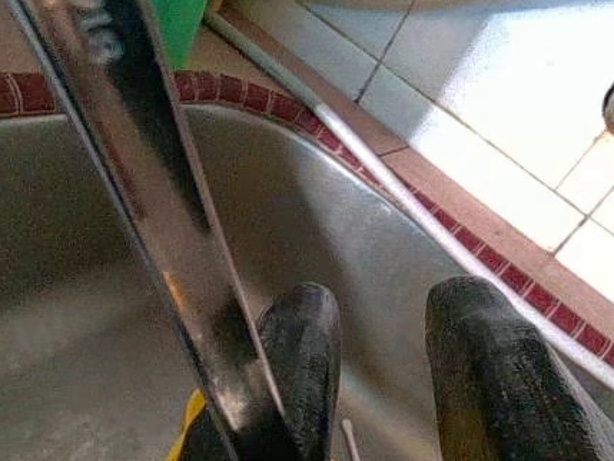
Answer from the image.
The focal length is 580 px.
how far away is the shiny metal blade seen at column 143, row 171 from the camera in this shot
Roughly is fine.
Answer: around 0.05 metres
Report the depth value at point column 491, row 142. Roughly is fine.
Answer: around 0.41 metres
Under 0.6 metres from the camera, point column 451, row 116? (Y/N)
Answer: Y
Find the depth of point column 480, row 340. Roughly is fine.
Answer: around 0.07 metres
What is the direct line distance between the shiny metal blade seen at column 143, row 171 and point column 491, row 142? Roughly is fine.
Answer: around 0.39 metres
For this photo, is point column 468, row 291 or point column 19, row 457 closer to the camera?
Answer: point column 468, row 291
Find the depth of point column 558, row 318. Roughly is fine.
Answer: around 0.33 metres
